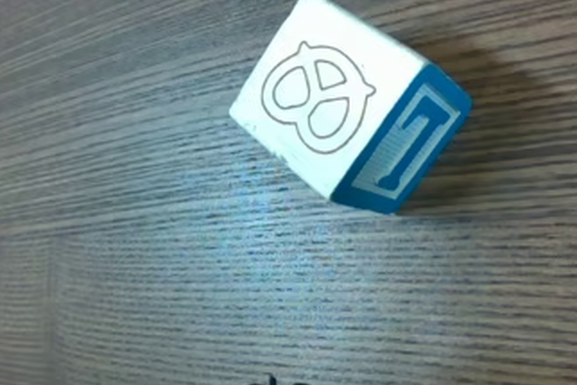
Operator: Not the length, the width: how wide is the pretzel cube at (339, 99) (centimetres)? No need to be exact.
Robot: Approximately 3 cm.
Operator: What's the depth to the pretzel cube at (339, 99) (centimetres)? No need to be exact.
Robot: Approximately 10 cm.
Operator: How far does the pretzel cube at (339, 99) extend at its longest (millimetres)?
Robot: Approximately 41 mm.
